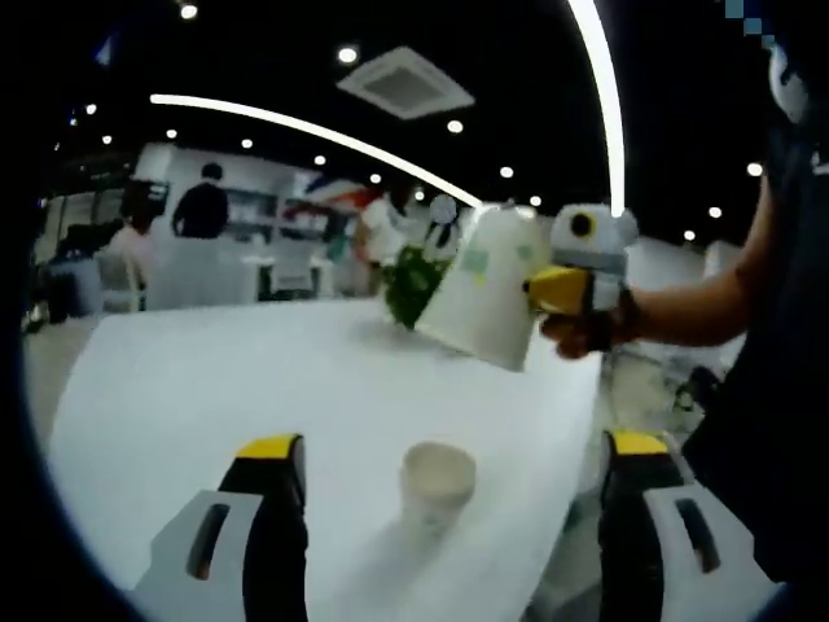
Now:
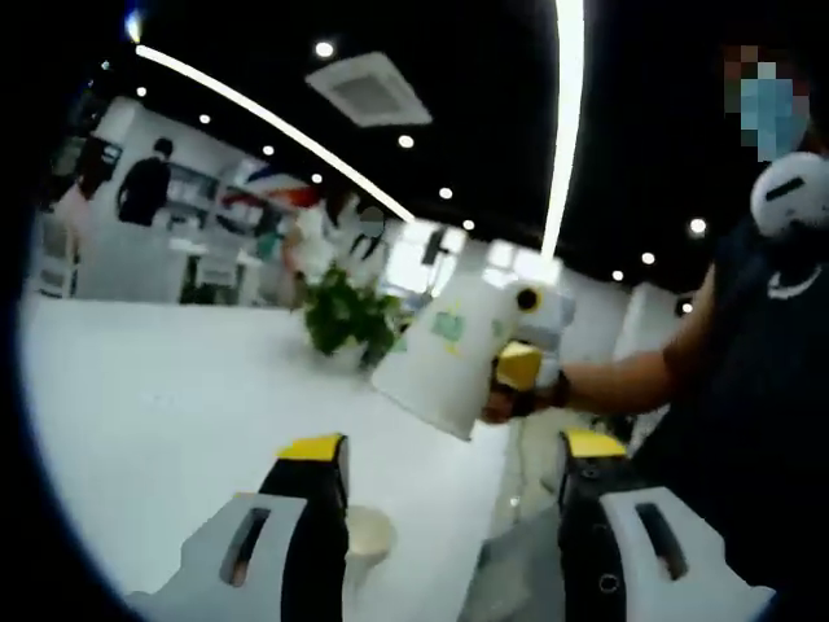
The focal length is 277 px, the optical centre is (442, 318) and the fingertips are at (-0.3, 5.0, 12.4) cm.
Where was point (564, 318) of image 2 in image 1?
[622, 236]
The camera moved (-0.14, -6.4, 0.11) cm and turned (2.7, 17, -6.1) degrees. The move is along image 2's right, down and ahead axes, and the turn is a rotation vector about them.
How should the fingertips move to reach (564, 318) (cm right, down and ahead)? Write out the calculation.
In image 1: (622, 236)
Lens distortion: too large to triangulate
Estimated depth ≈ 26.5 cm
Right of the camera ≈ 12.5 cm
Down from the camera ≈ -0.1 cm
Offset = (right, down, depth) - fingertips = (12.5, -0.1, 26.5) - (-0.3, 5.0, 12.4) = (12.8, -5.1, 14.1) cm
Between the fingers? no
